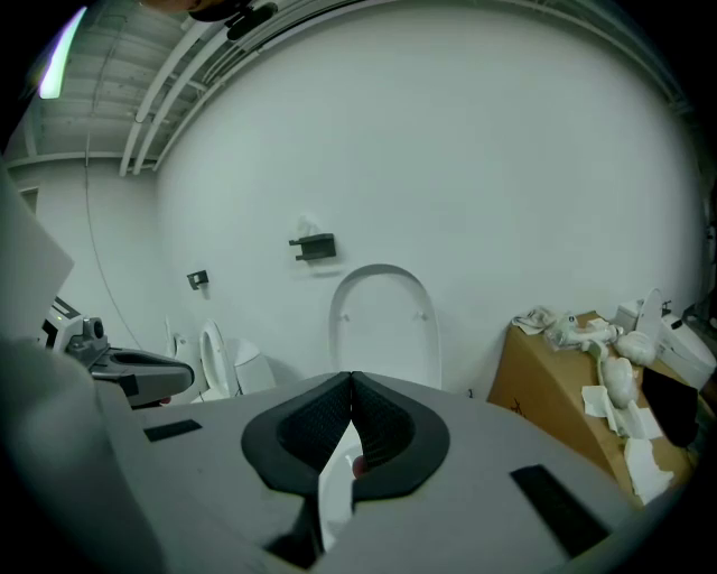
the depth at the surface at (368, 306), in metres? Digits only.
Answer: 0.550
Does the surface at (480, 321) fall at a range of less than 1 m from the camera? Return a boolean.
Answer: True
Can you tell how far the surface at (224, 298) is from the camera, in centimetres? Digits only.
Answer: 102.9
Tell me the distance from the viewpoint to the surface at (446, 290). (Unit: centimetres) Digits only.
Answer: 61.5
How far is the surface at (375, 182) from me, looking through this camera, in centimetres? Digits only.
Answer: 57.0
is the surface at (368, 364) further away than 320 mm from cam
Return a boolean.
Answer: True
